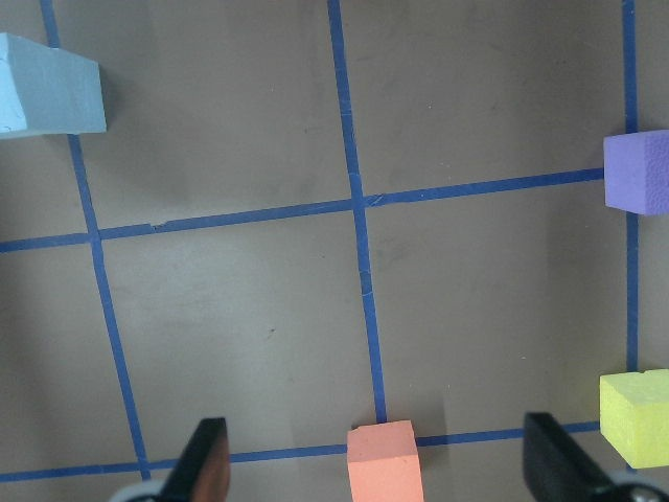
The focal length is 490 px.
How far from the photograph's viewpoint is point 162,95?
421 millimetres

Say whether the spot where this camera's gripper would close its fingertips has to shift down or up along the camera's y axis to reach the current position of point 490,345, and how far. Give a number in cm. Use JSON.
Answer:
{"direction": "down", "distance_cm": 3.1}

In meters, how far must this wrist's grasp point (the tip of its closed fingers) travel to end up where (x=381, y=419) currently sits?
0.33

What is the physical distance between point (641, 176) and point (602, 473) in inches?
12.48

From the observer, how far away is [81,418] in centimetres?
48.7

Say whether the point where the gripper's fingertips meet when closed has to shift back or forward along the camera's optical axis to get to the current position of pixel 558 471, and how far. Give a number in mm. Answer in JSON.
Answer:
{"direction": "back", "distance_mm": 39}

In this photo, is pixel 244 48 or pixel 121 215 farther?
pixel 121 215

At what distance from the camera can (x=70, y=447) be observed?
494 millimetres

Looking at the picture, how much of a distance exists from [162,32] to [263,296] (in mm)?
244

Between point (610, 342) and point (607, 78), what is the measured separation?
23.4 centimetres

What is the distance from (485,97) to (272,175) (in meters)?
0.19

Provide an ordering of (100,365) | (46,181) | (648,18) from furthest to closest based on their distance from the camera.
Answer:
(100,365) > (46,181) > (648,18)

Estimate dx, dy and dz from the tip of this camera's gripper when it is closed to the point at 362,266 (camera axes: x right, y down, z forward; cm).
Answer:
(1.2, -4.4, 28.4)

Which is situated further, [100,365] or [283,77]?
[100,365]

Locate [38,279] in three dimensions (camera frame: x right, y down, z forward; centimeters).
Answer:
(-28.3, 2.7, 45.9)

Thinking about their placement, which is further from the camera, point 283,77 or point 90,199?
point 90,199

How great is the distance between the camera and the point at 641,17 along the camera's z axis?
1.287 ft

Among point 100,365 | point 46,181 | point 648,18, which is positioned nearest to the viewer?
point 648,18

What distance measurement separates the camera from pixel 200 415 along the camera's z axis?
1.577 ft

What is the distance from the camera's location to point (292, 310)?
45.5 centimetres

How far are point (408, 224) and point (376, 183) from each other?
0.05m

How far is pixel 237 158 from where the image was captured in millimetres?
429

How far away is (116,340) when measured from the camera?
1.537 feet

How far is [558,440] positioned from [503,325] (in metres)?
0.34

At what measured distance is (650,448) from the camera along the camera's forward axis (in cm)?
40.1

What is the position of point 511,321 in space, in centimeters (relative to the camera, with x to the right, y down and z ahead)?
(16.2, 6.5, 44.9)

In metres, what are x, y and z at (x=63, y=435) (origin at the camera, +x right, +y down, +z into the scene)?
(-0.278, 0.187, 0.491)
